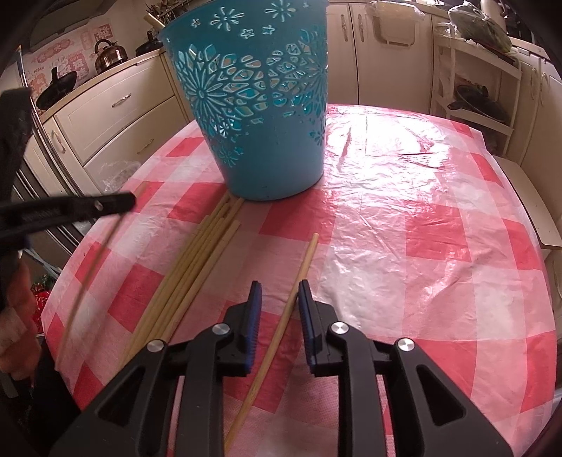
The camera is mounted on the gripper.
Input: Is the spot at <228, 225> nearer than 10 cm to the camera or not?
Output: No.
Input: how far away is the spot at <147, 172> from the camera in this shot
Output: Around 27.8 cm.
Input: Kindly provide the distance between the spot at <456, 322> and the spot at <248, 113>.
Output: Around 18.4 cm.
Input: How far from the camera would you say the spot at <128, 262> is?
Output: Around 17.3 cm.
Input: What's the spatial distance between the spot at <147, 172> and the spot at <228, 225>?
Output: Around 20.9 cm.
